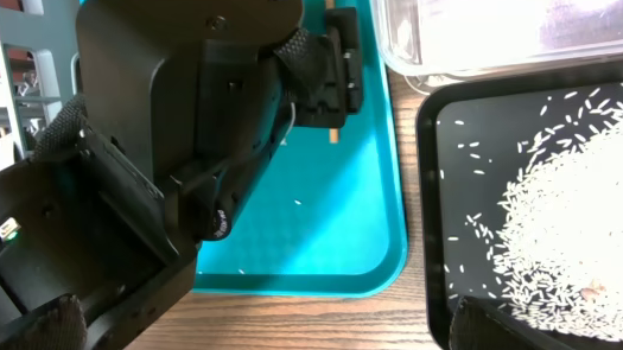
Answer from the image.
Query: What lateral offset do the fingertips have to make up to be aligned with the black tray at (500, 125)? Report lengths in centimeters.
Result: The sideways correction needed to align the end effector with the black tray is 16.0 centimeters to the right.
Query: how much further does the gripper need to advance to be level with the black tray
Report lengths in centimeters.
Result: In the gripper's forward direction, the gap from the tips to the black tray measures 18.4 centimeters.
